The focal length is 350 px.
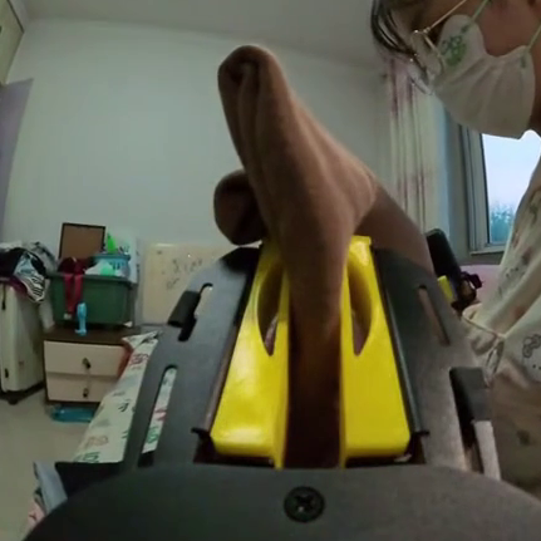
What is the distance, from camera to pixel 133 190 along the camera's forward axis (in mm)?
3541

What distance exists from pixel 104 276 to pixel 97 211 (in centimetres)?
89.7

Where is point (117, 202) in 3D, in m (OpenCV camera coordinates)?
(-1.613, -0.668, 3.487)

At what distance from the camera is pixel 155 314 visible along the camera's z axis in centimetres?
337.9

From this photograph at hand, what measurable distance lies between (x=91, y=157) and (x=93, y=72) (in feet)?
3.483

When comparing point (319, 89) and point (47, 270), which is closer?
point (47, 270)

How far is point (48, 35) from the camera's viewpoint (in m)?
3.204

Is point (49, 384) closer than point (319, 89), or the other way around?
point (49, 384)

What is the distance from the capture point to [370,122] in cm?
444.3

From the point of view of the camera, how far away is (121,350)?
8.717 feet

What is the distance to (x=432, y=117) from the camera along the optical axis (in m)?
3.364

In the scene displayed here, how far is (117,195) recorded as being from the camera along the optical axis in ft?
11.443

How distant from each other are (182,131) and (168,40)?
1.267 m

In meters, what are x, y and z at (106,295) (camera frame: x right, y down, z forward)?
(-1.442, 0.243, 2.951)

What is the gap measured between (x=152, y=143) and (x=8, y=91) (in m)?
1.867

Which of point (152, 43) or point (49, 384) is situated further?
point (152, 43)

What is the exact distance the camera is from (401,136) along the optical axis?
3.872 meters

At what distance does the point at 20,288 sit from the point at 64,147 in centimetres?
159.7

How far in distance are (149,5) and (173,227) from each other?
262.3 cm

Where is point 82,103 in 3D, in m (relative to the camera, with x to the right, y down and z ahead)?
(-2.153, -1.773, 3.371)

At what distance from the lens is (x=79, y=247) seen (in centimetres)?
328.0
